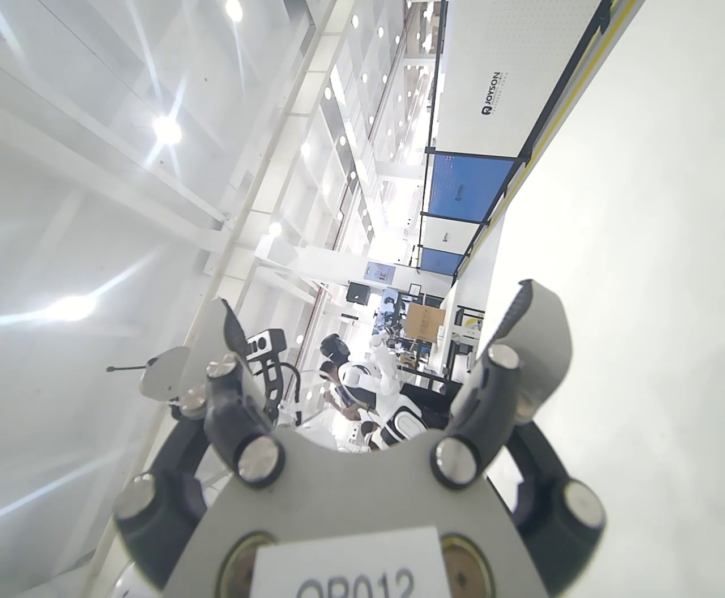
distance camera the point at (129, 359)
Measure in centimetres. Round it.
463 cm.
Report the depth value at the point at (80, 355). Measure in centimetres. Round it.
402 cm.
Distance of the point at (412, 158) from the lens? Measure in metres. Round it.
7.66 m.
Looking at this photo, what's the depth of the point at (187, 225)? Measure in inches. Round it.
198 in.
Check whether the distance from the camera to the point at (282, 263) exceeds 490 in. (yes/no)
No.
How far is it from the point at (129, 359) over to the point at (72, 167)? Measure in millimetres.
3230 mm.
